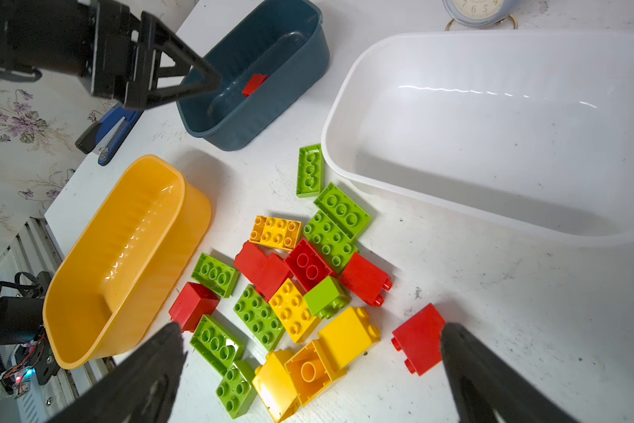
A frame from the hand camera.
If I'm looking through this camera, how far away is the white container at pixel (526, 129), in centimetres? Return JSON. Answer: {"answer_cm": 25.4}
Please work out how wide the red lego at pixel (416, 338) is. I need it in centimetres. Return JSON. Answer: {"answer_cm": 3.5}
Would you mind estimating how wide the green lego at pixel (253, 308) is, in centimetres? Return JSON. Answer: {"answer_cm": 3.3}
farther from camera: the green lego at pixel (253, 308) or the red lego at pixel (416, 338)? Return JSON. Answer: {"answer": "green lego"}
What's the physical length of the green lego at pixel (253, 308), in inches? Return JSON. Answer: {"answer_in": 2.5}
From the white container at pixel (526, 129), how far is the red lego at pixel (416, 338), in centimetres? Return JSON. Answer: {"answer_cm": 20.9}
